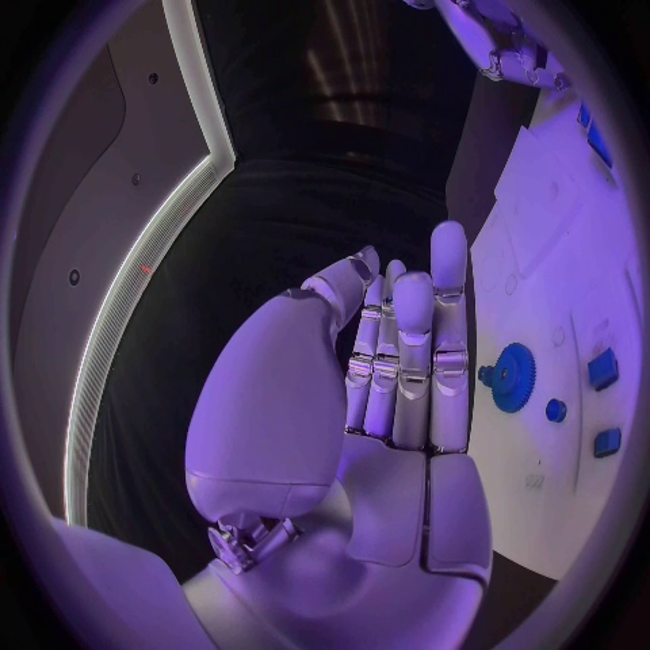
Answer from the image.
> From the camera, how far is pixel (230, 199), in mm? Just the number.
1005
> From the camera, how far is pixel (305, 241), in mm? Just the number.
833
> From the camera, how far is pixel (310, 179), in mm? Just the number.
1003
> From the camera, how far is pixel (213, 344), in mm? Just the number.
686
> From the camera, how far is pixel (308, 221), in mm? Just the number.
877
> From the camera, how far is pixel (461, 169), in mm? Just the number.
376
